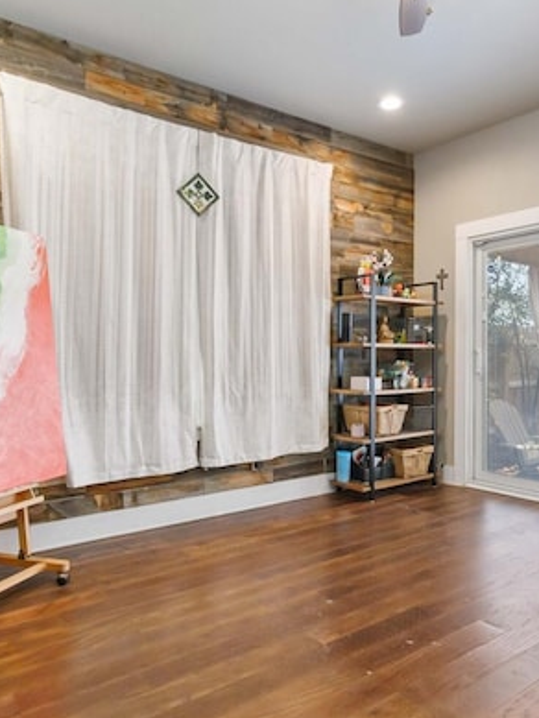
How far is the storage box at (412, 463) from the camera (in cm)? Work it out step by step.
Endpoints: (390, 452), (433, 452)
Real size: about 35.3 cm
Apparent size = 433 - 390 = 43 px
Focal length: about 550 px
Distance from the camera = focal length * real size / apparent size = 550 * 35.3 / 43 = 451.5 cm
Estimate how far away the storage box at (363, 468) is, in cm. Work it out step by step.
Endpoints: (350, 470), (393, 466)
Real size: about 34.5 cm
Apparent size = sqrt((393 - 350)^2 + (470 - 466)^2) = 43 px
Distance from the camera = focal length * real size / apparent size = 550 * 34.5 / 43 = 441.3 cm
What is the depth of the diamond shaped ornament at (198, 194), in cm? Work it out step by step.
Endpoints: (184, 181), (210, 208)
Real size: about 24.3 cm
Apparent size = sqrt((210 - 184)^2 + (208 - 181)^2) = 37 px
Distance from the camera = focal length * real size / apparent size = 550 * 24.3 / 37 = 361.2 cm
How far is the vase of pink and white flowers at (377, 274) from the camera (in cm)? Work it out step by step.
Endpoints: (383, 248), (383, 295)
Real size: about 37.6 cm
Apparent size = 295 - 248 = 47 px
Distance from the camera = focal length * real size / apparent size = 550 * 37.6 / 47 = 440.0 cm
